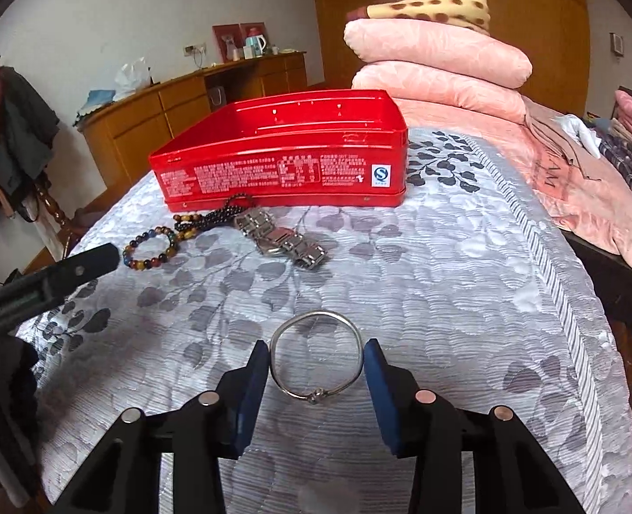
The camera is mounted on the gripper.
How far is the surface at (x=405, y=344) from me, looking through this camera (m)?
0.134 metres
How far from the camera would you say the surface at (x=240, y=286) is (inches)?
7.0 inches
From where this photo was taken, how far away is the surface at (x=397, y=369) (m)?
0.088 metres
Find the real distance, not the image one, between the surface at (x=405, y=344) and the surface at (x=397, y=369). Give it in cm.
4.9 centimetres
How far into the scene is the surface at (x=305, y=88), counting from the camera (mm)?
2562 millimetres
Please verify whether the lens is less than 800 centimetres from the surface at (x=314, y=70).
yes
